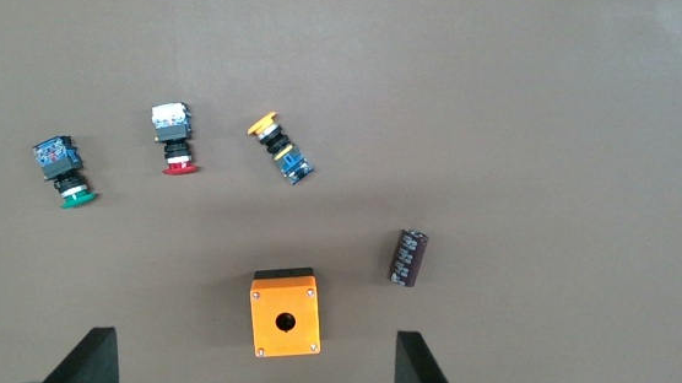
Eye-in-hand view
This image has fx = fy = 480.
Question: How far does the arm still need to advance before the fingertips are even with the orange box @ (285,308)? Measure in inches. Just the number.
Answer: 13.3

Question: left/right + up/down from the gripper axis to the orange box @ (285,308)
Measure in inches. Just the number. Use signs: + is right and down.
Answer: [0.2, 5.1]

